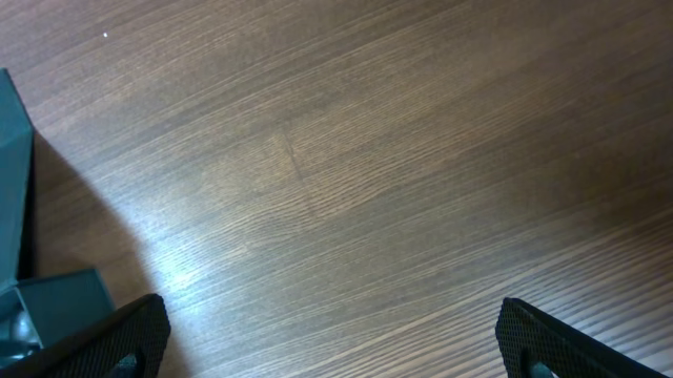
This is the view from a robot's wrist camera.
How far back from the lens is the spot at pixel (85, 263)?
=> 34.7 cm
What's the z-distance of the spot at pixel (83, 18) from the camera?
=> 36.5 cm
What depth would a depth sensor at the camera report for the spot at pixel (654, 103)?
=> 30.9 cm
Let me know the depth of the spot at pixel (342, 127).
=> 33.4 cm
